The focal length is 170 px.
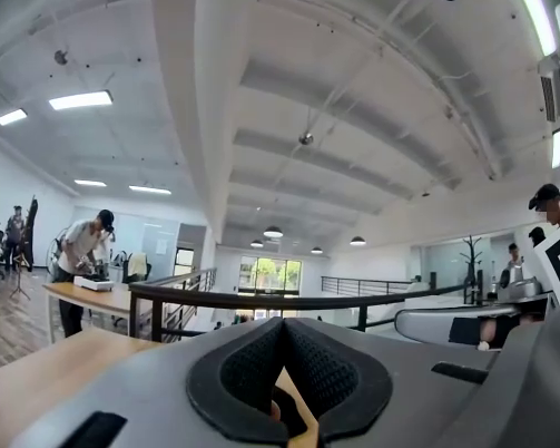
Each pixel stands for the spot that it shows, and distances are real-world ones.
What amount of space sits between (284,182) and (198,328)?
3990mm

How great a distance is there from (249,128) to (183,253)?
12.466 feet

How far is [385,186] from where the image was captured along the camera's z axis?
4.13 metres

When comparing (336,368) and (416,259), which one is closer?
(336,368)

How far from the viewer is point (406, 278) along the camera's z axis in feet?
15.14

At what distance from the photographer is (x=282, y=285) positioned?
20.223 feet

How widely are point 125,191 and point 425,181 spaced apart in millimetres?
8712

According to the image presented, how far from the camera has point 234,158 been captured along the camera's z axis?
12.525ft

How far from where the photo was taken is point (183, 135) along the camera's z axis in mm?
1188

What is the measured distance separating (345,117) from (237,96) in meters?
1.74

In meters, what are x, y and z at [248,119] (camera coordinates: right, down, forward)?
(-0.571, -1.938, 2.860)

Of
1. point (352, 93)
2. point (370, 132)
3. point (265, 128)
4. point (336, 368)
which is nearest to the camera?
point (336, 368)

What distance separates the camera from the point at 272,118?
2.80 meters

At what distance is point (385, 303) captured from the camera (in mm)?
1224

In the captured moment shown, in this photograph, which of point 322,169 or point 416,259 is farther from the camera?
point 416,259

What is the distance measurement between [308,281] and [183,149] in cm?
609.4

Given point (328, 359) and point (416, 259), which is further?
point (416, 259)

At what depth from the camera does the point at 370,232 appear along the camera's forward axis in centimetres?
584.6

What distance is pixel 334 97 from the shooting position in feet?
6.99

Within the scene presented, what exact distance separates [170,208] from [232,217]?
2255 mm

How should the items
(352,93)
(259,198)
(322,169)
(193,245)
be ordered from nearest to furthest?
(352,93), (322,169), (193,245), (259,198)

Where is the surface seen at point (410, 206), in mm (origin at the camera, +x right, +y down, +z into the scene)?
(4239, -614, 4732)

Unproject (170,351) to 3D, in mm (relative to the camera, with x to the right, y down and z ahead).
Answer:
(-46, 53, 52)
